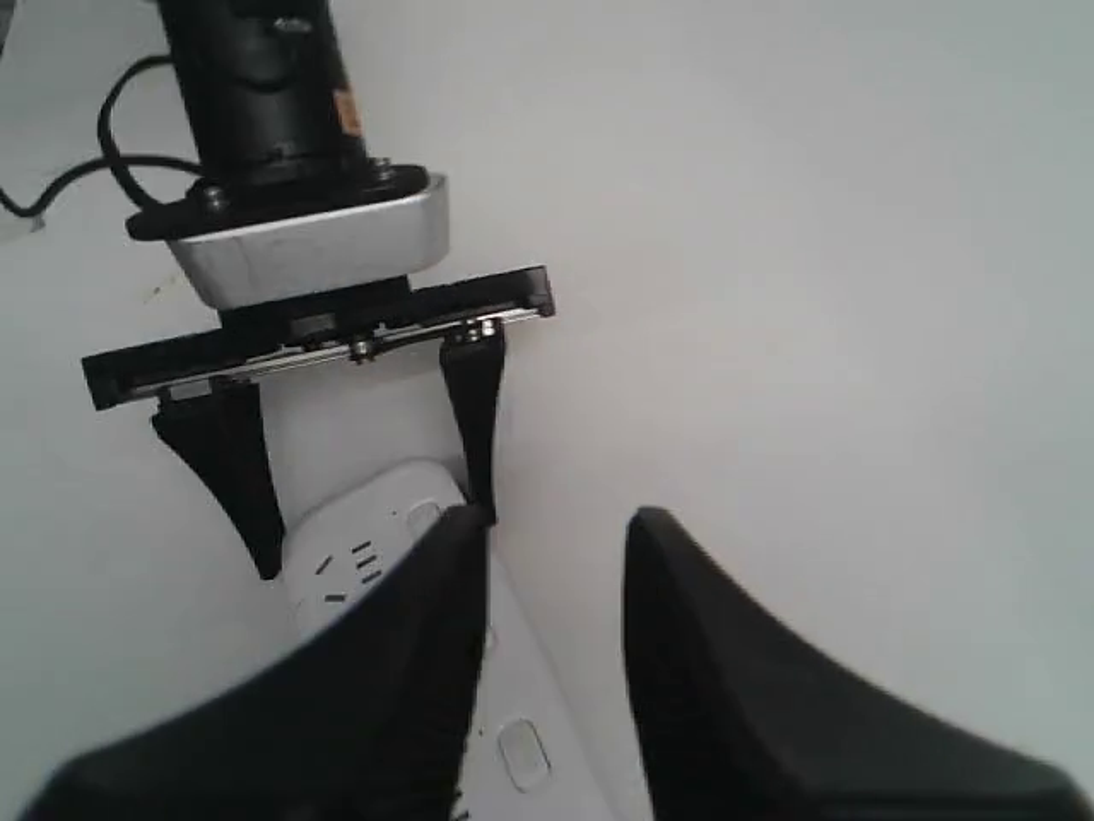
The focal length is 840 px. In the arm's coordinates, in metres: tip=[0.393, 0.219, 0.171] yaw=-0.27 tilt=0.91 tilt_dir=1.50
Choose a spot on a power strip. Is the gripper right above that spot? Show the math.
Power strip: at (525, 768)
Where the gripper would land: (672, 755)
Error right in the picture ≈ -0.042 m
Error up in the picture ≈ -0.005 m
Picture right, in the arm's axes = (cos(yaw), sin(yaw)) = (cos(-0.27), sin(-0.27)) = (0.964, -0.267)
Picture up, in the arm's axes = (-sin(yaw), cos(yaw)) = (0.267, 0.964)
Move = error right × picture right + error up × picture up = -0.042 × (0.964, -0.267) + (-0.005) × (0.267, 0.964) = (-0.042, 0.006) m
Goal = tip + move = (0.393, 0.219) + (-0.042, 0.006) = (0.351, 0.225) m
Length of the move = √((-0.042)² + 0.006²) = 0.042 m
Lined up (within 0.02 m)? 0.042 ≥ 0.02, so no
